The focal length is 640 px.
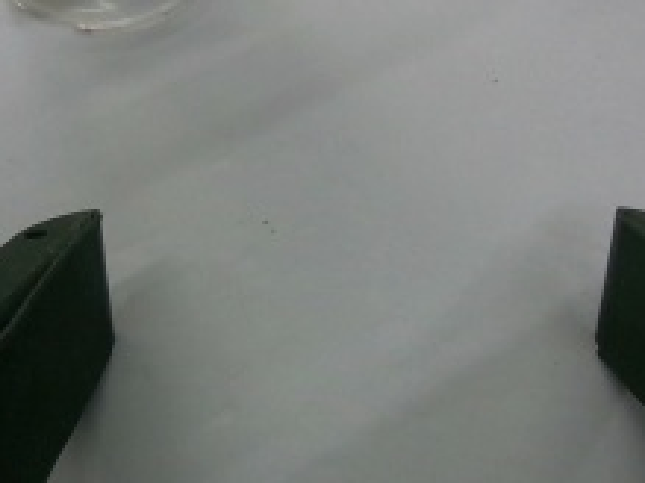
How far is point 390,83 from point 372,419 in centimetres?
6.9

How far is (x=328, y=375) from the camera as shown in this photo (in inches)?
4.26

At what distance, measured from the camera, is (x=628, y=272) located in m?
0.09

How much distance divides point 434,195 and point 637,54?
2.33 inches

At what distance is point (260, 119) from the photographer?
13.0 cm

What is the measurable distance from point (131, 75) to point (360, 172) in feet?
0.18

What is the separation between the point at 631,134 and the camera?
0.423 feet

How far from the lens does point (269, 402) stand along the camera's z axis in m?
0.11

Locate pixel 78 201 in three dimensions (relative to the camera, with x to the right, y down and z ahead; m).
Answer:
(-0.047, -0.008, 0.122)

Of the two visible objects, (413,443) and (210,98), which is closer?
(413,443)

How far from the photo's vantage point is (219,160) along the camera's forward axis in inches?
4.93

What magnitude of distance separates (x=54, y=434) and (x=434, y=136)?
87 millimetres

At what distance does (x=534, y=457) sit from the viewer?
10.3 cm

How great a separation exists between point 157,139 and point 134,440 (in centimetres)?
5.8

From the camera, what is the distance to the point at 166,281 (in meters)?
0.12

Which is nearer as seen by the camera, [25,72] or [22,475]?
[22,475]

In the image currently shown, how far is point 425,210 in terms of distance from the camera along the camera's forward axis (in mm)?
121

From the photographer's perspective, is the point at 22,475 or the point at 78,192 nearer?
the point at 22,475

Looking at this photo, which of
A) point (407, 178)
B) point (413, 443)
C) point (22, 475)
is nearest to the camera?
point (22, 475)

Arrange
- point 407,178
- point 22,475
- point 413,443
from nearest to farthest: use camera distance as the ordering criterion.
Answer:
1. point 22,475
2. point 413,443
3. point 407,178

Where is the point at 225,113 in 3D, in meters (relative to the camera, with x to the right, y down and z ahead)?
(-0.020, -0.027, 0.130)

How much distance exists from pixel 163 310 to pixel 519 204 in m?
0.07

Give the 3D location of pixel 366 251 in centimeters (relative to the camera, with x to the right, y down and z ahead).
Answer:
(0.8, 0.2, 11.7)
